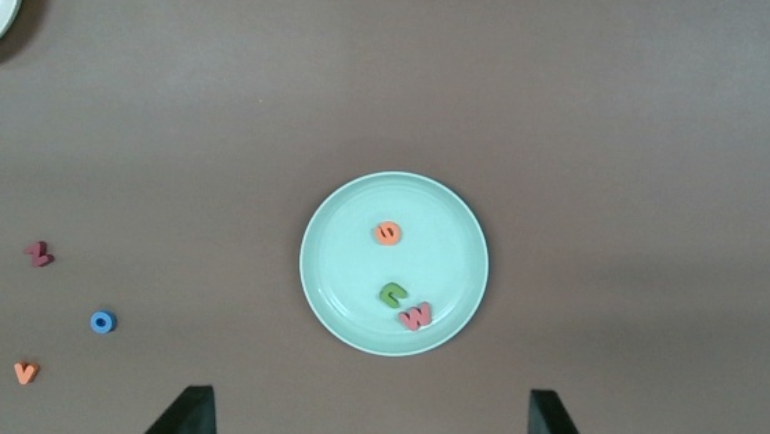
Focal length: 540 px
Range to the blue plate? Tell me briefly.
23 in from the camera.
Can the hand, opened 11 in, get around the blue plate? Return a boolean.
True
